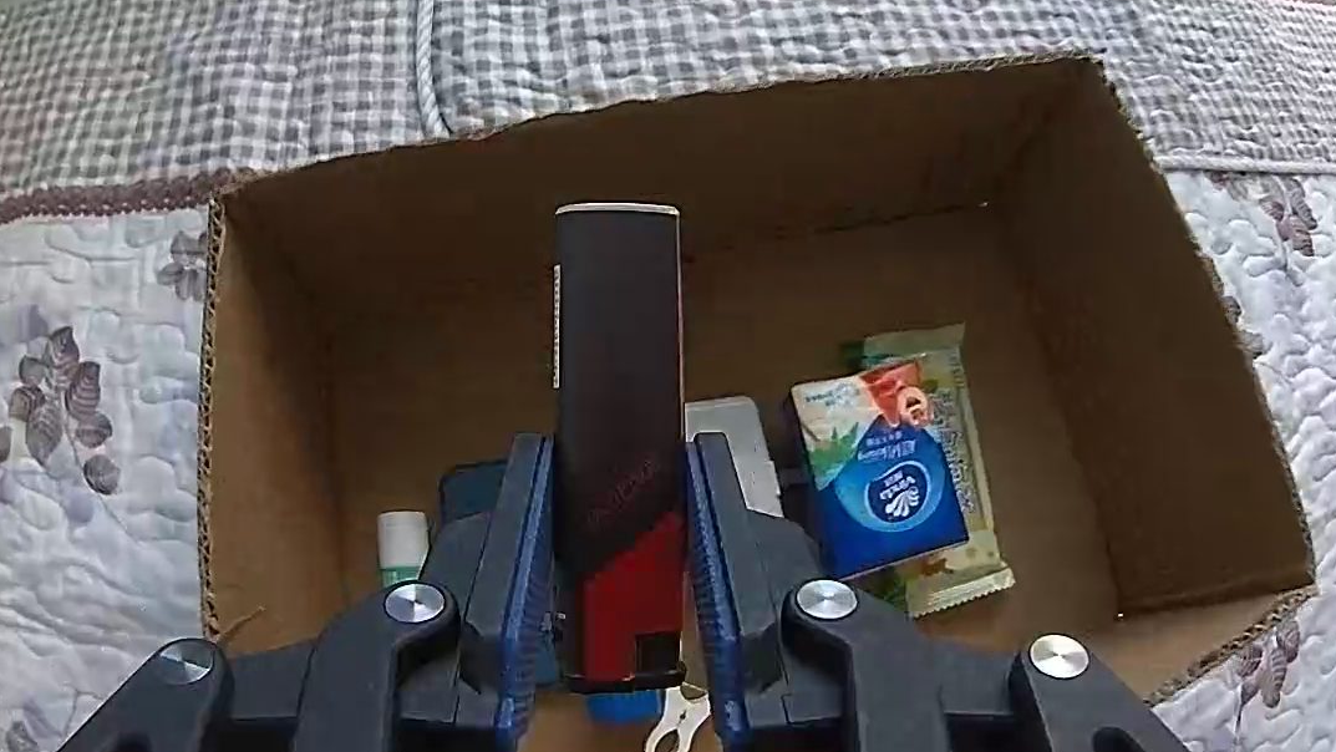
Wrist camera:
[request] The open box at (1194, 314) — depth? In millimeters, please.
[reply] 211 mm.
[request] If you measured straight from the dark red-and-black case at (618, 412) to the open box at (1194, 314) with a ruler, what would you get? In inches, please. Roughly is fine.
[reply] 9 in
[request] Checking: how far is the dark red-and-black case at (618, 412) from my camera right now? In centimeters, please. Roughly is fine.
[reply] Roughly 11 cm from the viewpoint.
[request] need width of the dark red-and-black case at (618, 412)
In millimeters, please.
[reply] 19 mm wide.
